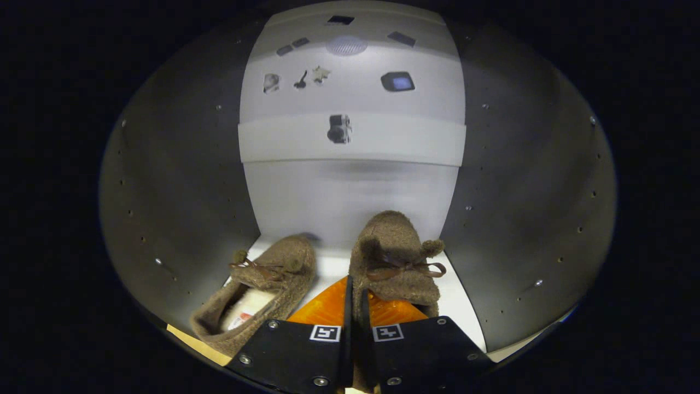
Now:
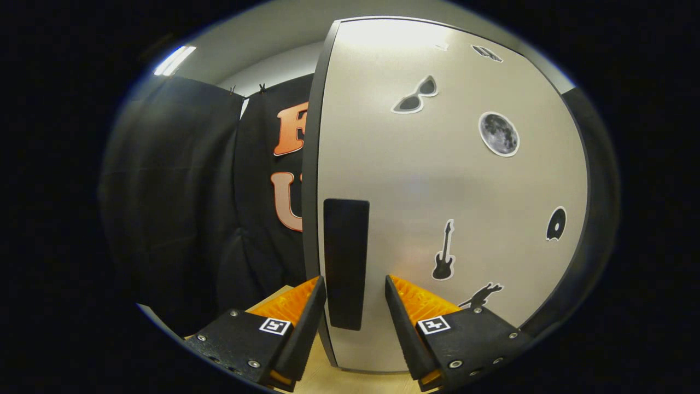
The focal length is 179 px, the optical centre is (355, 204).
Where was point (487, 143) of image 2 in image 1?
moved
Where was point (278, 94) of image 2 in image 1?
out of view
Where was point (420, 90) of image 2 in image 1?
moved
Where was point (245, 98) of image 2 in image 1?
out of view
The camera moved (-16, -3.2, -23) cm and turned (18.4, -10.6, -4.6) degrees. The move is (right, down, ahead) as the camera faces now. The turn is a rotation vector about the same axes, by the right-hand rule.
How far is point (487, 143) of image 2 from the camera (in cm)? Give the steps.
In image 1: it moved, so can't triangulate
Depth ≈ 10.7 cm
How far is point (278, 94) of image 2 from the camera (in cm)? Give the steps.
In image 1: out of view, so can't triangulate
Depth ≈ 74.8 cm
